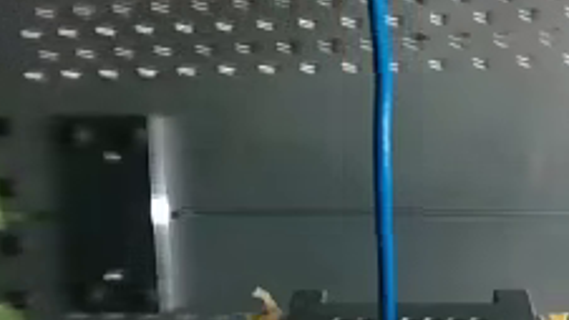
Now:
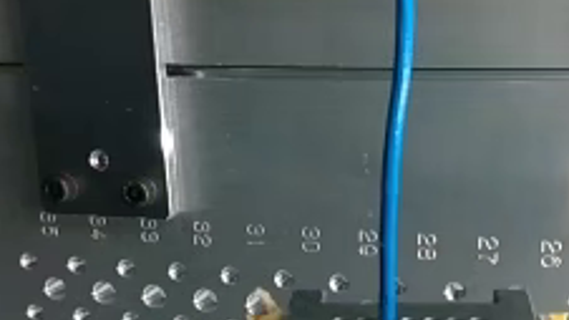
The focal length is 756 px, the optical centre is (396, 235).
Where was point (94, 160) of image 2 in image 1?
[112, 276]
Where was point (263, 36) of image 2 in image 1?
[226, 195]
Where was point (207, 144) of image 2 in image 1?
[189, 264]
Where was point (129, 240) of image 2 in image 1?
out of view
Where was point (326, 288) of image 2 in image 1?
out of view
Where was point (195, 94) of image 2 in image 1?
[181, 231]
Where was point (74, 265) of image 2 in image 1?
out of view
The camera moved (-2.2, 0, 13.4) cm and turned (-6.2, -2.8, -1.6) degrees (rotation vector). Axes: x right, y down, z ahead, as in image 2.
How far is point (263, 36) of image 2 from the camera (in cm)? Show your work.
Same point in image 1: (226, 195)
Lens distortion: small
With the camera's turn undone = (226, 195) rotated by (6.2, 2.8, 1.6) degrees = (265, 109)
Shift in y = 109 − 36 = 73 px
Pixels from centre = 109 − 235 = -126 px
Depth = (focal length × move down − pixels from centre × move ahead) ÷ shift = (756 × 0 − (-126) × 13.4) ÷ 73 = (0 − (-1688.4)) ÷ 73 = 1688.4 ÷ 73 = 23.1 cm
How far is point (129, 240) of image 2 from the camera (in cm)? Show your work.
Same point in image 1: out of view, so can't triangulate
Depth by eye ≈ 27.1 cm
